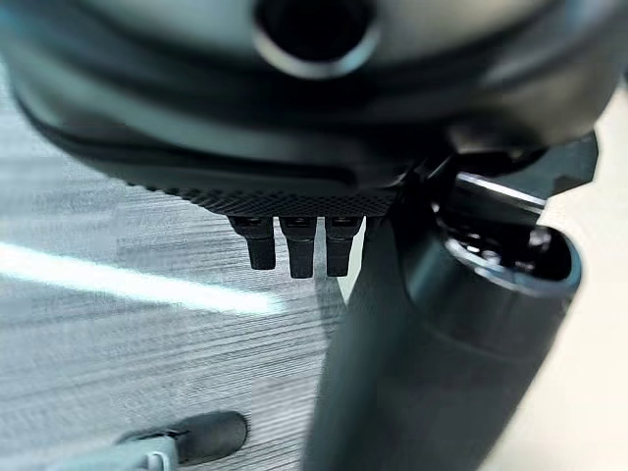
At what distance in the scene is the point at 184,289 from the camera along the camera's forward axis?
552mm

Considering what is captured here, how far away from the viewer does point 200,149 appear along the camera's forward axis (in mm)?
55

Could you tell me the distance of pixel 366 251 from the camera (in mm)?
77

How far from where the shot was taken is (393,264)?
64 millimetres

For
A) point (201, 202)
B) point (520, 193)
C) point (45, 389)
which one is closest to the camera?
point (520, 193)

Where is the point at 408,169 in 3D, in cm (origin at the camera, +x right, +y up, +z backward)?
(1.6, 1.6, -6.1)

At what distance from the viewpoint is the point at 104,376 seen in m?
0.492

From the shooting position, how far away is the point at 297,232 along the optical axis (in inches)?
5.14

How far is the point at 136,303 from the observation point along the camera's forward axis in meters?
0.530

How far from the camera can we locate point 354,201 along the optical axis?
0.246 ft

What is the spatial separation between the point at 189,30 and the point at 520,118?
0.175ft

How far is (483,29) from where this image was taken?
0.041 meters

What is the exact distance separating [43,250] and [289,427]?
0.534m

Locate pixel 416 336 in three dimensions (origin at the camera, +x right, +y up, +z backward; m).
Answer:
(0.019, -0.019, -0.063)

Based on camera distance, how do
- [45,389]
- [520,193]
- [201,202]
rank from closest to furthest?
[520,193]
[201,202]
[45,389]

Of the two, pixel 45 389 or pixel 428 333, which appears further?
pixel 45 389

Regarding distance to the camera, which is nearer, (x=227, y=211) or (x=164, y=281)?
(x=227, y=211)

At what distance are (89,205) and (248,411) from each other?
18.80 inches

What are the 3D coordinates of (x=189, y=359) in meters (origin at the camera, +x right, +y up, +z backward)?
(-0.243, -0.199, -0.524)

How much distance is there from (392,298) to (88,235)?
2.150 ft

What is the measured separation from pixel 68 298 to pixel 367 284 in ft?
2.088

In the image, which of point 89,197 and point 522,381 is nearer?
point 522,381

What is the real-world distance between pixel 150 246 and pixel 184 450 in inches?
13.69
